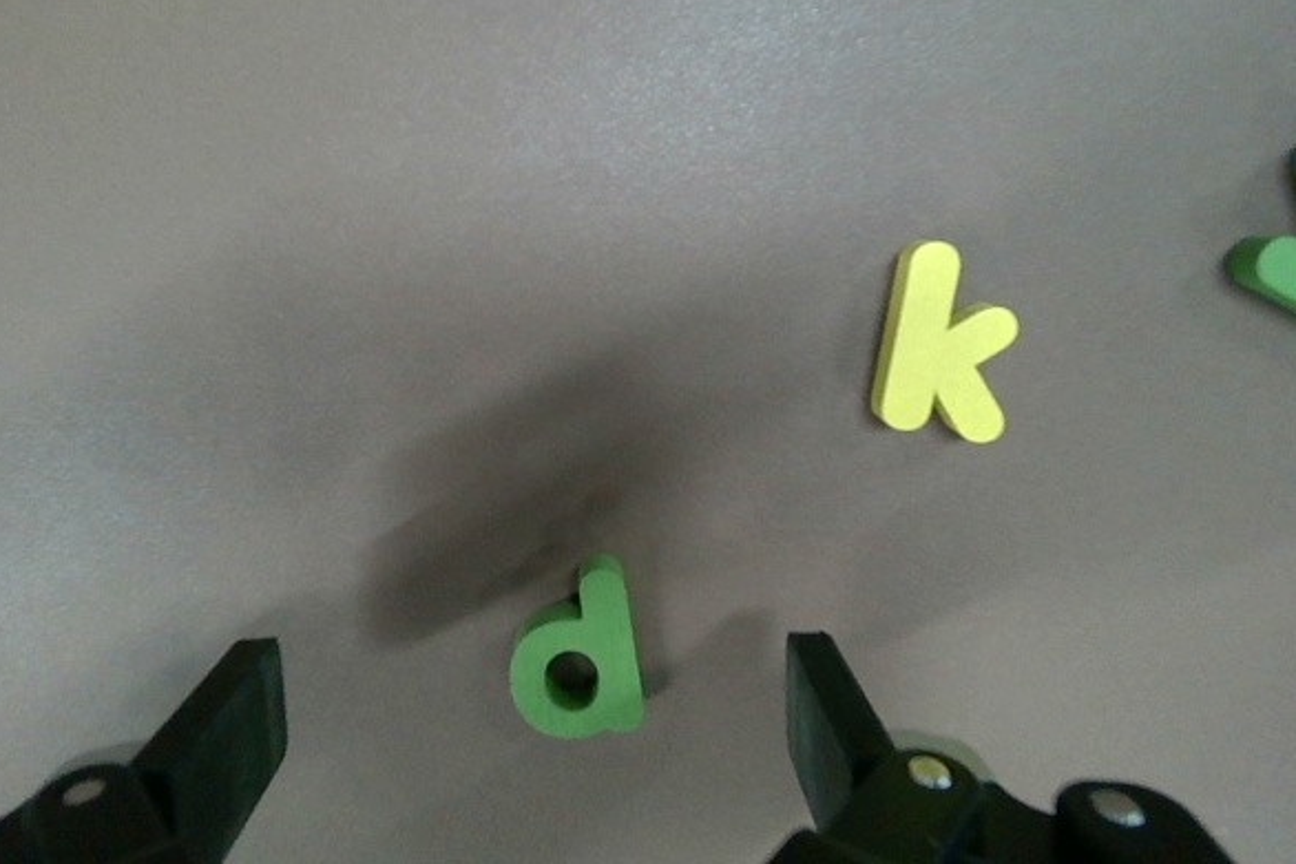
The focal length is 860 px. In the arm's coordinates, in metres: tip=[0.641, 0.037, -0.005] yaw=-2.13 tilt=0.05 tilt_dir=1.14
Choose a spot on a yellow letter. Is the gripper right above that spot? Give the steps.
Yellow letter: at (934, 350)
Spot straight below the gripper: (536, 648)
Gap right in the picture ≈ 0.071 m
Gap up in the picture ≈ 0.058 m
Picture right, in the arm's axes = (cos(yaw), sin(yaw)) = (cos(-2.13), sin(-2.13)) = (-0.531, -0.848)
Picture up, in the arm's axes = (-sin(yaw), cos(yaw)) = (0.848, -0.531)
Move = gap right × picture right + gap up × picture up = 0.071 × (-0.531, -0.848) + 0.058 × (0.848, -0.531) = (0.011, -0.091) m
Goal = tip + move = (0.641, 0.037) + (0.011, -0.091) = (0.652, -0.054) m
Distance to move = √(0.011² + (-0.091)²) = 0.092 m
Lined up (within 0.02 m)? 0.092 ≥ 0.02, so no
